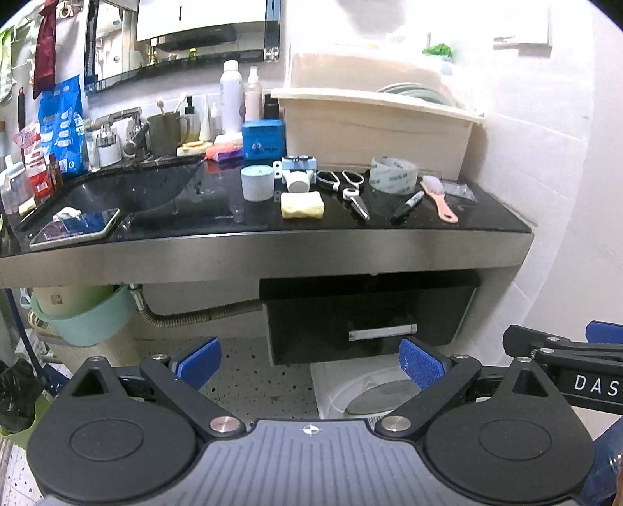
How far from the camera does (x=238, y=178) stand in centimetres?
48.0

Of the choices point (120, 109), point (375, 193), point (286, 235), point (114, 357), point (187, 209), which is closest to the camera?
point (286, 235)

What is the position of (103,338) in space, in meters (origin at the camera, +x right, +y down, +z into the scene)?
(-0.574, 0.181, 0.630)

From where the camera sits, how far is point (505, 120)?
41.4cm

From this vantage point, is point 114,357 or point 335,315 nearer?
point 335,315

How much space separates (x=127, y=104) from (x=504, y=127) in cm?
93.2

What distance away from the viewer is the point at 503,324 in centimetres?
48.5

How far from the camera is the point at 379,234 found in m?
0.357

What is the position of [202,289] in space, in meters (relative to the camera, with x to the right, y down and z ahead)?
(-0.386, 0.058, 0.964)

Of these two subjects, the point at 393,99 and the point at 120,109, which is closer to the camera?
the point at 393,99

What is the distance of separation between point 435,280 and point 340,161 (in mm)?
299

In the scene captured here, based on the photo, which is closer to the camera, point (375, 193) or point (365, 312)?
point (375, 193)

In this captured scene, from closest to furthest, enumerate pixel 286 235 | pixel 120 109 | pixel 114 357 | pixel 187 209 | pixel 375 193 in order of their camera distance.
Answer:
pixel 286 235 < pixel 187 209 < pixel 375 193 < pixel 120 109 < pixel 114 357

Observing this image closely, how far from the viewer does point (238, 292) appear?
0.991 m

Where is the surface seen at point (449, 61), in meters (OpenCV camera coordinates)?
(0.337, -0.519, 0.512)

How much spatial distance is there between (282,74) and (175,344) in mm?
1059

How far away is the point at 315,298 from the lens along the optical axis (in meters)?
0.504

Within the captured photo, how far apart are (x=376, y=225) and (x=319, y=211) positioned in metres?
0.074

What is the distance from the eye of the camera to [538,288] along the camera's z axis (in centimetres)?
39.0

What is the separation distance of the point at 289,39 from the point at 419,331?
31.31 inches

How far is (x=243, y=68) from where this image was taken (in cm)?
59.8

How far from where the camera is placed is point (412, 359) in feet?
0.396

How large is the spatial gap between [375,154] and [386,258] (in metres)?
0.233
